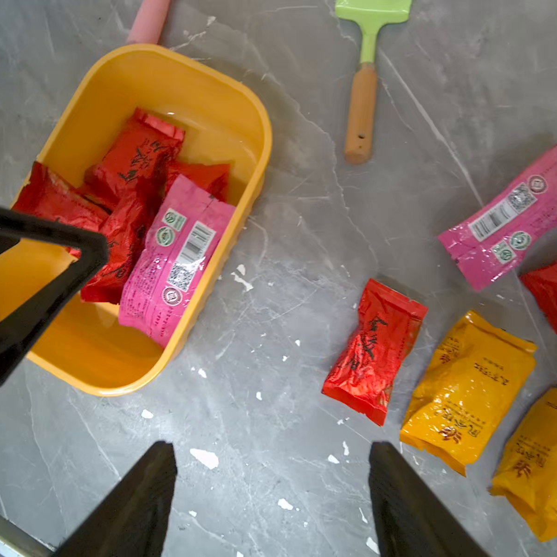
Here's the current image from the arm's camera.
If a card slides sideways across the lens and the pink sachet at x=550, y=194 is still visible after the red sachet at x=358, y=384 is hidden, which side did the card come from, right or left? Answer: Left.
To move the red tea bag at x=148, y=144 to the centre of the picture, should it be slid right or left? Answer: Right.
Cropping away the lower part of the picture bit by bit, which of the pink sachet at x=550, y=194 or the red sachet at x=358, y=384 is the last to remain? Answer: The pink sachet.
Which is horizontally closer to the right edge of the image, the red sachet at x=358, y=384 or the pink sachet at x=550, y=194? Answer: The pink sachet.
